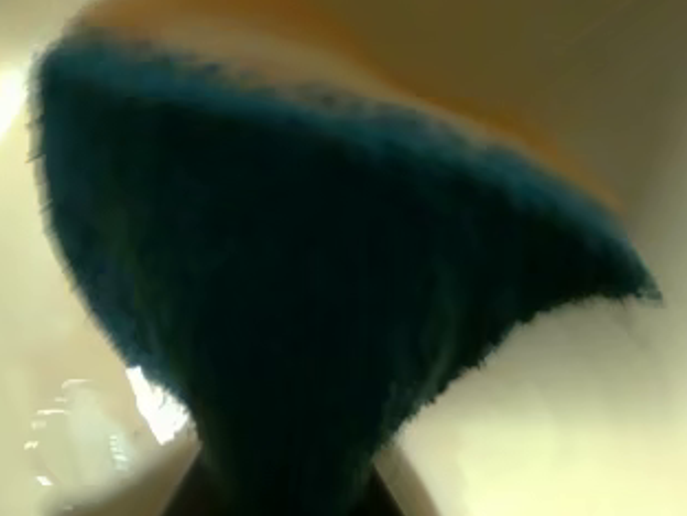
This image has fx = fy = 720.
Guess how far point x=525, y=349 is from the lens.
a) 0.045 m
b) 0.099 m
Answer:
b
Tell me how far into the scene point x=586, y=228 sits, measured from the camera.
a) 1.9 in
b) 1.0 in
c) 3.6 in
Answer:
c
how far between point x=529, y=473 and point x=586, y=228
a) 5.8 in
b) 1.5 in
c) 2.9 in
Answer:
b
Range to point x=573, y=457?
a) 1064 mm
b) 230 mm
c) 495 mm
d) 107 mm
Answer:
d
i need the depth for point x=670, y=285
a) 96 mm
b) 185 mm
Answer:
a
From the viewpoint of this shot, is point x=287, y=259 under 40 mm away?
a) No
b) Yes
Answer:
a
